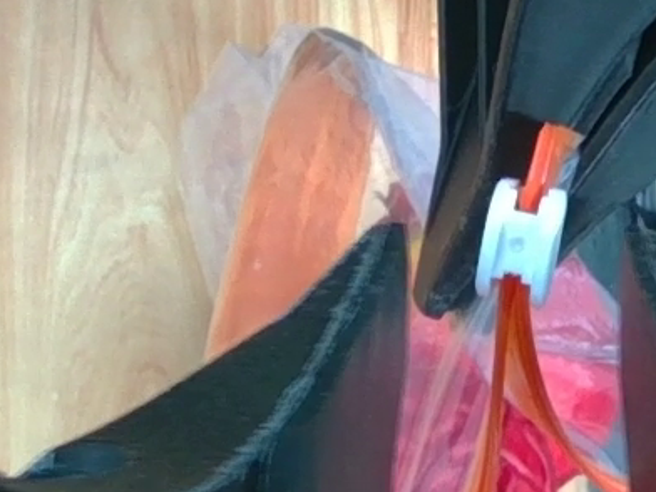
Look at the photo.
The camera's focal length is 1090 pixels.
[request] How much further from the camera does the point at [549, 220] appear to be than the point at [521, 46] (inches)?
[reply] 0.8
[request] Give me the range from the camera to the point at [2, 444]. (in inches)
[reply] 15.7
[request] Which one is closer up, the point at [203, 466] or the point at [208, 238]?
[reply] point at [203, 466]
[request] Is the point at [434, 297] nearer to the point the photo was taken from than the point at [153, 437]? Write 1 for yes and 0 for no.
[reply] 0
